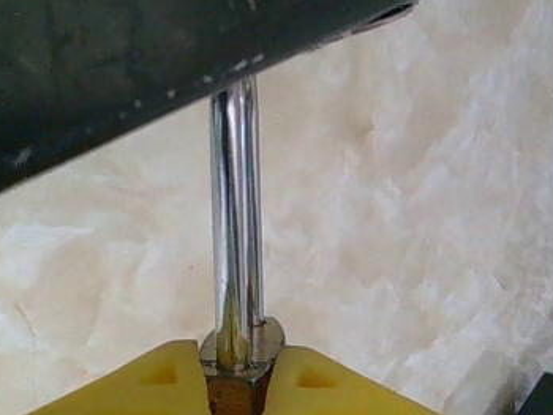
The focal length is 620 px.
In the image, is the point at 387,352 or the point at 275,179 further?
the point at 387,352

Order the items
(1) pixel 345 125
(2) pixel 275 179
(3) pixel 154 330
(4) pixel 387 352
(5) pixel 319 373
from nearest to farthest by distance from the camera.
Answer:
(5) pixel 319 373
(3) pixel 154 330
(2) pixel 275 179
(1) pixel 345 125
(4) pixel 387 352

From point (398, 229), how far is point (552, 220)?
0.606ft

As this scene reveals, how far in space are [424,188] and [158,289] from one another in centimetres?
13.7

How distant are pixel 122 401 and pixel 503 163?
11.01 inches

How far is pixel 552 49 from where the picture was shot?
341 mm

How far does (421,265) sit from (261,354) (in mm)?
194

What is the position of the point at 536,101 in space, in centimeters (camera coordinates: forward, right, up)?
(33.7, 13.8, 5.7)

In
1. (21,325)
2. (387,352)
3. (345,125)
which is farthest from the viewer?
(387,352)

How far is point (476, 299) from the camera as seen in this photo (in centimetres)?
32.4

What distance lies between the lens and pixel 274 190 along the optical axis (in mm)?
189

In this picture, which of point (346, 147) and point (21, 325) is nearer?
point (21, 325)

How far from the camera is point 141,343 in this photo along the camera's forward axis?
0.16 m

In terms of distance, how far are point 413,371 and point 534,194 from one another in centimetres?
13.8

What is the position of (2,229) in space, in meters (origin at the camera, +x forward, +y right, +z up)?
(0.126, -0.057, -0.005)

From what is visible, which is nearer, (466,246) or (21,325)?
(21,325)

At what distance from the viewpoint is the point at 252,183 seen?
81 mm

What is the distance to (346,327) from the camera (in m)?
0.24

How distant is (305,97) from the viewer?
0.627 ft

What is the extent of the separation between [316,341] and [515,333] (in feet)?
0.66

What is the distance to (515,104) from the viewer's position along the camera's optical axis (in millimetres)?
317

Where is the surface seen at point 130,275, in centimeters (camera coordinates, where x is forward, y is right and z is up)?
(15.4, -3.6, -1.7)

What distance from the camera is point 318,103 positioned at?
19.7 cm
